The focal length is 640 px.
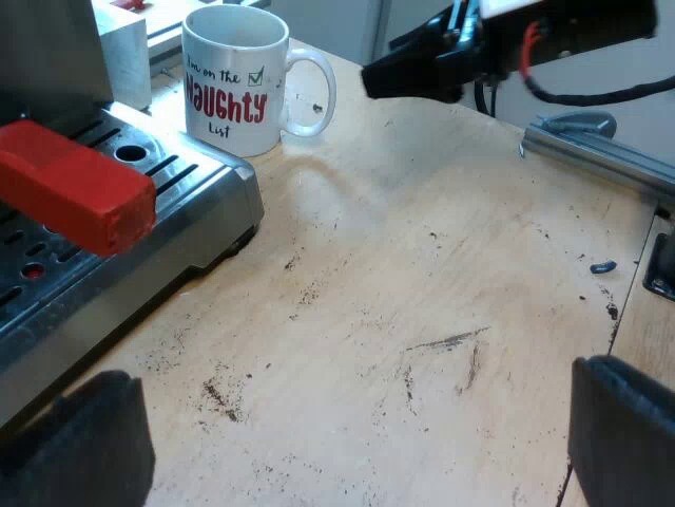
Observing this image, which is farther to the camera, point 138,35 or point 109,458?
point 138,35

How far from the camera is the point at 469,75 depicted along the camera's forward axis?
0.399 meters

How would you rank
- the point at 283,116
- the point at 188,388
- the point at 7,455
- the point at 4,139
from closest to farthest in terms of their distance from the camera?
1. the point at 7,455
2. the point at 4,139
3. the point at 188,388
4. the point at 283,116

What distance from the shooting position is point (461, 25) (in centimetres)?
41.0

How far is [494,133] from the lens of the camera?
2.057 ft

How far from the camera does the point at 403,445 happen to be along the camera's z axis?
0.348m

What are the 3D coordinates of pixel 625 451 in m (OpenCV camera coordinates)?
(0.043, 0.028, 0.099)

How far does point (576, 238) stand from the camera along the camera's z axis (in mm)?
518

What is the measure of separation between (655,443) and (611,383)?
0.045 ft

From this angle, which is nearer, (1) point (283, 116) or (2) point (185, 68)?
(2) point (185, 68)

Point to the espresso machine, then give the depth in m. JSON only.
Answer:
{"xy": [42, 54], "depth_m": 0.392}

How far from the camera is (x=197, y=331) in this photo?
38.3 cm

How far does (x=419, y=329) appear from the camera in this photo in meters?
0.415

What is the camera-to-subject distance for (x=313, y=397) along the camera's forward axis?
1.187ft

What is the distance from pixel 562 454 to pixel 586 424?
0.272m

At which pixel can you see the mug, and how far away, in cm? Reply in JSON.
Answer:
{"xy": [234, 79], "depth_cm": 48.4}

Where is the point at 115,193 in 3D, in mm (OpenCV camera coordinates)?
(-60, -20, 166)

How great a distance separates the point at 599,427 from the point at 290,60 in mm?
454

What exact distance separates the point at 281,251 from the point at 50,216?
0.281m
